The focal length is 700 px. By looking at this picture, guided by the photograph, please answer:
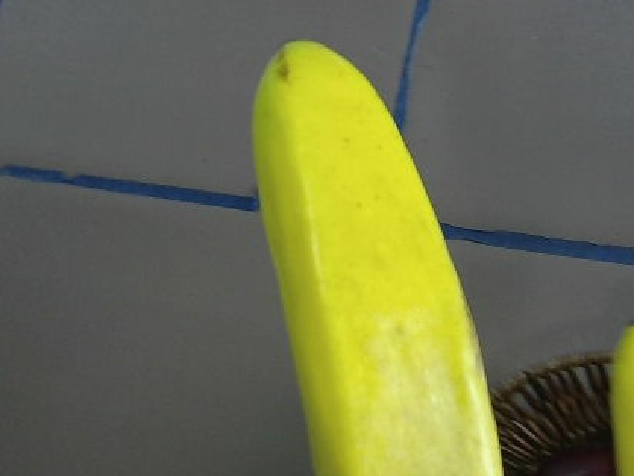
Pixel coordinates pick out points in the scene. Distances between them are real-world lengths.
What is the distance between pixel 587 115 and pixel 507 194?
0.218ft

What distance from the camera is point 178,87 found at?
0.543 metres

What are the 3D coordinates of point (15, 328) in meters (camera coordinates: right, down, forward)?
(-0.236, 0.071, 0.561)

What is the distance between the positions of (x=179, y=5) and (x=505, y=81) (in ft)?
0.883

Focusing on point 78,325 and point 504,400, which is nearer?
point 504,400

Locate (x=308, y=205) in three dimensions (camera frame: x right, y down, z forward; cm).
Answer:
(-0.2, -0.7, 14.0)

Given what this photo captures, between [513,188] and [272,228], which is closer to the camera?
[272,228]

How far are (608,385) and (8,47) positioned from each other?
0.555 m

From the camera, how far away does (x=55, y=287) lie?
55.3cm

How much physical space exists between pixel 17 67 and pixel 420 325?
0.580m

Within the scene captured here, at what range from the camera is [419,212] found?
0.147m

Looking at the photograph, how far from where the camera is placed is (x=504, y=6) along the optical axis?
0.450m

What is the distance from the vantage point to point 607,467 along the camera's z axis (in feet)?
1.060

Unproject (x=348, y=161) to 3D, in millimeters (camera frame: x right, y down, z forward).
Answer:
(7, -16, 147)

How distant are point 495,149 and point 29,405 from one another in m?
0.391

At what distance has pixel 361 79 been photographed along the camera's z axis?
164mm

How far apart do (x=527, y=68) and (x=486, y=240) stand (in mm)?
112

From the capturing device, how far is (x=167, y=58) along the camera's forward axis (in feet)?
1.812

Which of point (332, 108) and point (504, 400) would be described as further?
point (504, 400)

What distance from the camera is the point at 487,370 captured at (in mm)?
411

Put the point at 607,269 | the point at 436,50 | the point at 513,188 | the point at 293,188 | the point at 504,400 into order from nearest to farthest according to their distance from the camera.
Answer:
the point at 293,188 < the point at 504,400 < the point at 607,269 < the point at 513,188 < the point at 436,50

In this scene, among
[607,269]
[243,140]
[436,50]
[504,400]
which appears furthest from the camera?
[243,140]

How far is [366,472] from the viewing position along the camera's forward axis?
122 millimetres
